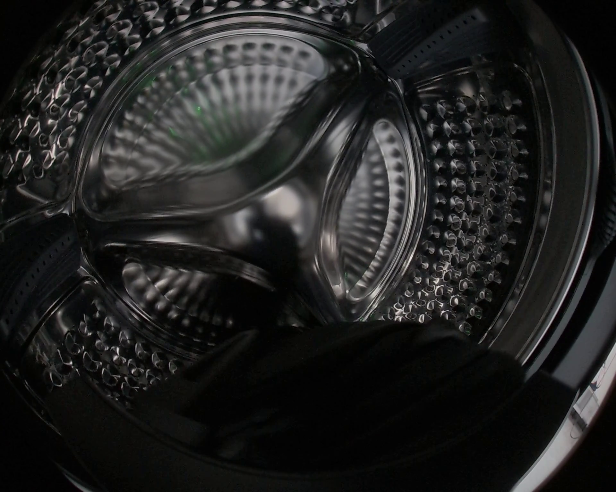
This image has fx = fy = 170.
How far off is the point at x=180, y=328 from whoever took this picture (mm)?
201 mm.

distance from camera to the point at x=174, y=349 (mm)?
188 mm.

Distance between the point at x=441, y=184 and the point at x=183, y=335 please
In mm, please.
473 mm.

